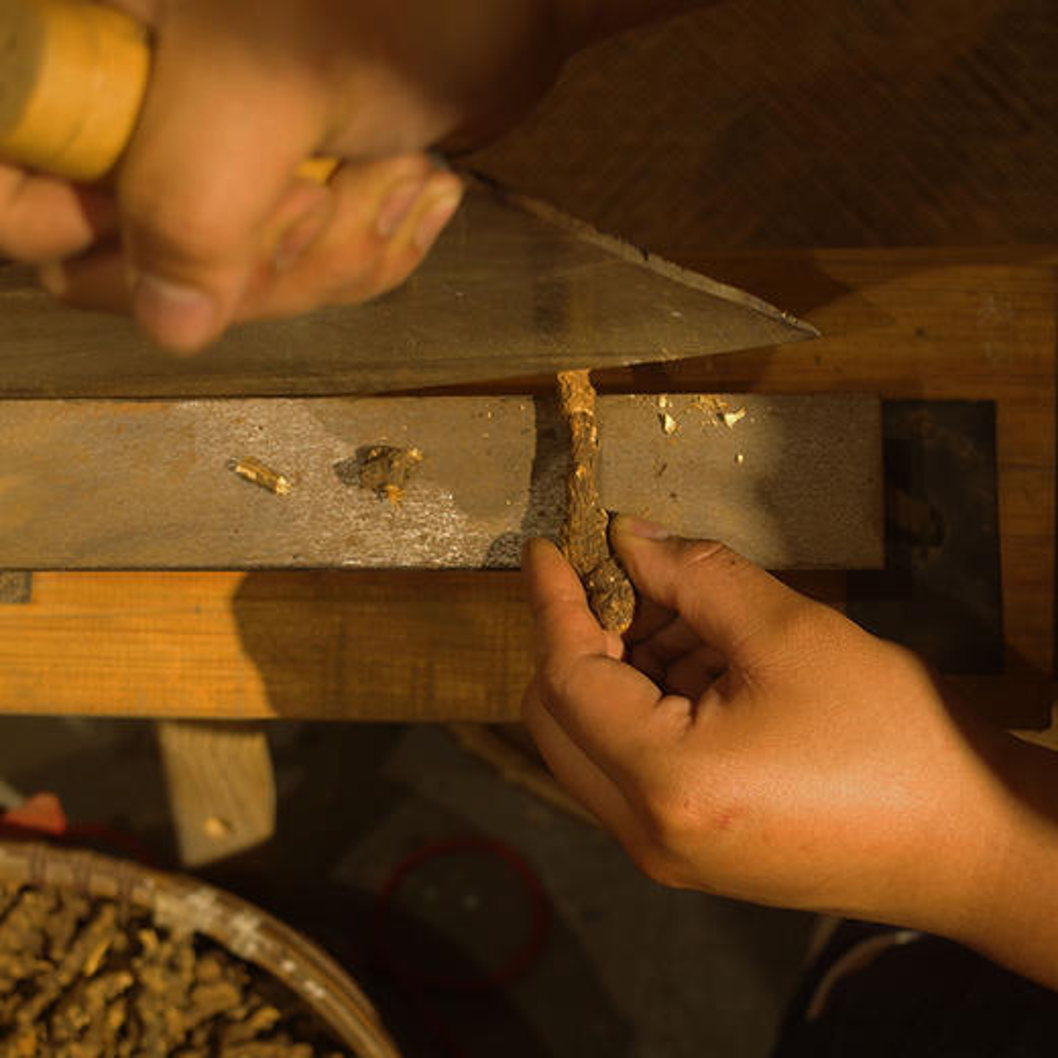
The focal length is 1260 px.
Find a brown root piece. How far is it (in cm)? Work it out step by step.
Pixel: (591, 509)
Edges: (568, 371), (609, 629)
Size in pixels = sqrt((609 - 568)**2 + (629 - 371)**2) = 261 px
Physical size ~ 8.0 cm
Depth = focal length * physical size / size in pixels = 1260 * 8.0 / 261 = 38.6 cm
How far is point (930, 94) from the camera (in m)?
0.521
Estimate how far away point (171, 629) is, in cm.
43.7
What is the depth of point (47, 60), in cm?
25.8
